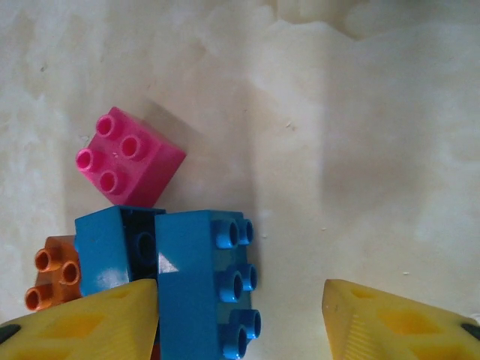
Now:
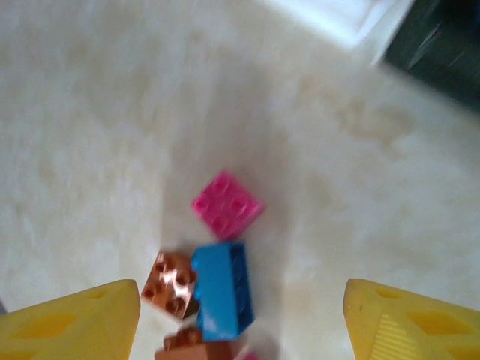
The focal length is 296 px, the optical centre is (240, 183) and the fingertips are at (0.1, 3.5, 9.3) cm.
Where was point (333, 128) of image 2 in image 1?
[261, 22]
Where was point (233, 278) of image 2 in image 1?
[128, 255]
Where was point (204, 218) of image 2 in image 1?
[91, 179]
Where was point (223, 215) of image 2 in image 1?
[113, 169]
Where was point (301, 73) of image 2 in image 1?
out of view
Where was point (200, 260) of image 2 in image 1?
[80, 237]
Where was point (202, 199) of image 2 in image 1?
[84, 150]
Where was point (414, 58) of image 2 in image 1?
out of view
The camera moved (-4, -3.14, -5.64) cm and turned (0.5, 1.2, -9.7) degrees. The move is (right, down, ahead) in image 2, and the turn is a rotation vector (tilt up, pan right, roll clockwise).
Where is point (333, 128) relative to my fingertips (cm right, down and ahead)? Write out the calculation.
Match in image 1: (261, 22)
Lens distortion: small
Corrected for the turn = (261, 22) rotated by (-0.5, -1.2, 9.7) degrees = (281, 31)
Disparity in y = 31 - 128 = -97 px
Pixels from centre = 31 - 183 = -152 px
Depth = (focal length * move down - pixels from centre * move ahead) / disparity = (296 * (-3.14) - (-152) * (-5.64)) / (-97) = (-929.44 - 857.28) / (-97) = -1786.72 / (-97) = 18.4 cm
Right of the camera = (x - centre x) * depth / focal length = (333 - 240) * 18.4 / 296 = 5.8 cm
Down from the camera = (y - centre y) * depth / focal length = (128 - 183) * 18.4 / 296 = -3.4 cm
From the fingertips = (right, down, depth) - fingertips = (5.8, -3.4, 18.4) - (0.1, 3.5, 9.3) = (5.7, -6.9, 9.1) cm
Between the fingers? no
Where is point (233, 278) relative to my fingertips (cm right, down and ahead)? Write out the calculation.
Match in image 1: (128, 255)
Lens distortion: small
Corrected for the turn = (128, 255) rotated by (-0.5, -1.2, 9.7) degrees = (110, 238)
Disparity in x = 110 - 233 = -123 px
Pixels from centre = 110 - 240 = -130 px
Depth = (focal length * move right - pixels from centre * move ahead) / disparity = (296 * (-4) - (-130) * (-5.64)) / (-123) = (-1184 - 733.2) / (-123) = -1917.2 / (-123) = 15.6 cm
Right of the camera = (x - centre x) * depth / focal length = (233 - 240) * 15.6 / 296 = -0.4 cm
Down from the camera = (y - centre y) * depth / focal length = (278 - 183) * 15.6 / 296 = 5.0 cm
From the fingertips = (right, down, depth) - fingertips = (-0.4, 5.0, 15.6) - (0.1, 3.5, 9.3) = (-0.5, 1.5, 6.3) cm
Between the fingers? no
